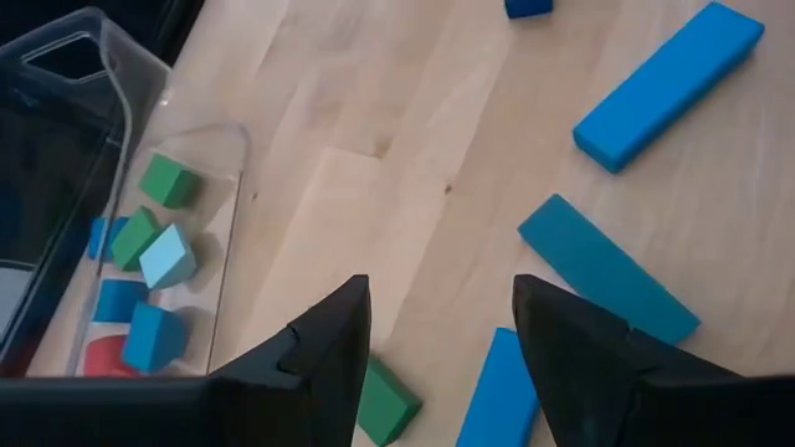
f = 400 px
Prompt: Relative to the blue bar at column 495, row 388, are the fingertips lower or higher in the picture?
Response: Higher.

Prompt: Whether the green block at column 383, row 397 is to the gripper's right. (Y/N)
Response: N.

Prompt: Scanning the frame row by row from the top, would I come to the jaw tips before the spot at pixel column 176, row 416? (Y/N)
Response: Y.

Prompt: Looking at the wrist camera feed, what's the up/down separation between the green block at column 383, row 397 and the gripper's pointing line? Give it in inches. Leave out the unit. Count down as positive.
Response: 3.3

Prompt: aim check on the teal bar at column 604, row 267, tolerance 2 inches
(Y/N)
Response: N.

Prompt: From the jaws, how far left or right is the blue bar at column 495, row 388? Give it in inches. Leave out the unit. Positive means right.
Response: 1.2

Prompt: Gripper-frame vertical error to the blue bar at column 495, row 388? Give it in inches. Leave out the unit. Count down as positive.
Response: 2.6

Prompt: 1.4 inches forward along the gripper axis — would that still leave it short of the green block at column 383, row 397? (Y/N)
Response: Y.

